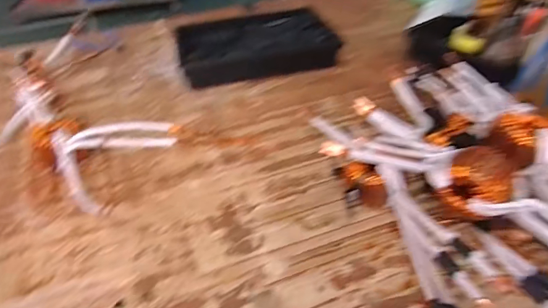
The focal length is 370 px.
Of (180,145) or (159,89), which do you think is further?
(159,89)

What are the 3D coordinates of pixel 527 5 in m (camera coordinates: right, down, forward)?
(0.449, -0.261, 0.683)

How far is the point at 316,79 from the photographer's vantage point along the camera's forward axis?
0.837 meters

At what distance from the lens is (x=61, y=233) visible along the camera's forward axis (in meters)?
0.521

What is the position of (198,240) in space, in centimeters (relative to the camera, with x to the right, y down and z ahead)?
(-10.3, 11.8, 50.0)

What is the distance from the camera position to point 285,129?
2.255ft

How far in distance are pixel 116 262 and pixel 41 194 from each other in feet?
0.671

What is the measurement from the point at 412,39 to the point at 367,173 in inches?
20.93

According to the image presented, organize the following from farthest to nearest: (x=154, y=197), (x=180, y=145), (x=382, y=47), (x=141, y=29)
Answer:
1. (x=141, y=29)
2. (x=382, y=47)
3. (x=180, y=145)
4. (x=154, y=197)

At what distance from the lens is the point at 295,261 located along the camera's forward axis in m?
0.468

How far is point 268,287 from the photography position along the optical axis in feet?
1.441

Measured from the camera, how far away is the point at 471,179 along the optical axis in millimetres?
427

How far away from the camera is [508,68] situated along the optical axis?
73.3 cm

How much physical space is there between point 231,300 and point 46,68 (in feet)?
2.289

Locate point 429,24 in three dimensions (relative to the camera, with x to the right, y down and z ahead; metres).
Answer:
(0.359, -0.297, 0.891)

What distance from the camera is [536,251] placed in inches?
17.99

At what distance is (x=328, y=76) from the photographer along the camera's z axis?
841mm

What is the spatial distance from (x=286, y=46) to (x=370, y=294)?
2.093ft

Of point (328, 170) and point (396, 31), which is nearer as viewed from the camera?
point (328, 170)

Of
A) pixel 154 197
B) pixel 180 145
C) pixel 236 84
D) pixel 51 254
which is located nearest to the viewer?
pixel 51 254

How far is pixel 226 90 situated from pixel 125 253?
42.8cm

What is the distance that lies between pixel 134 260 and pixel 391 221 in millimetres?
347

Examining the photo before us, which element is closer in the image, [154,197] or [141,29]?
[154,197]
